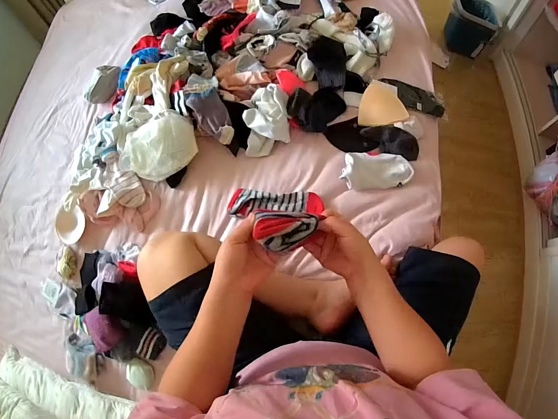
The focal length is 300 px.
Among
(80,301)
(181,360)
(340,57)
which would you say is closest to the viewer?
(181,360)

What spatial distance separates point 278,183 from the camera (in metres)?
0.64

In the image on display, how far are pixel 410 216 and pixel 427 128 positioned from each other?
242 millimetres

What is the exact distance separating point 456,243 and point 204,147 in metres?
0.61

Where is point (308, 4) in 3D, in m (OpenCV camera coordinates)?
(0.092, -0.629, 0.768)

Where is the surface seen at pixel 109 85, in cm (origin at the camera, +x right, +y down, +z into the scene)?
(-49.8, -37.2, 73.5)

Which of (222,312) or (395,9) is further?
(395,9)

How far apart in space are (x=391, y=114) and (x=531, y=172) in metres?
0.79

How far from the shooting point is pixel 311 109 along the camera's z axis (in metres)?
0.63

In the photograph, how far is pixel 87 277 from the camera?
61.8 centimetres

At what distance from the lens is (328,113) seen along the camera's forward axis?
2.181 feet

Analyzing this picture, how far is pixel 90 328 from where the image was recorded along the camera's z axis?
0.54 meters

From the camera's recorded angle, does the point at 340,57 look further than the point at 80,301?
Yes

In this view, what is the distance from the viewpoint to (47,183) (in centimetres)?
70.1

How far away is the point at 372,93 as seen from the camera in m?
0.65

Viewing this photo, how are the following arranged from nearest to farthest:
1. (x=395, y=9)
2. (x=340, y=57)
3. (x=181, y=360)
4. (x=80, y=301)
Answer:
1. (x=181, y=360)
2. (x=80, y=301)
3. (x=340, y=57)
4. (x=395, y=9)

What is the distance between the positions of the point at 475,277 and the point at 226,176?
0.59 meters

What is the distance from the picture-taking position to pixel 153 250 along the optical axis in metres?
0.51

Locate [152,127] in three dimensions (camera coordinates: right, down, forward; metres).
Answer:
(-0.281, -0.187, 0.616)

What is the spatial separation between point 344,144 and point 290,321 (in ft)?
1.31

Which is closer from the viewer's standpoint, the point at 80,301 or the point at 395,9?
the point at 80,301

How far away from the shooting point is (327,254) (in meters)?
0.44

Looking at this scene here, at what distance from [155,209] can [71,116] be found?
47.7 centimetres
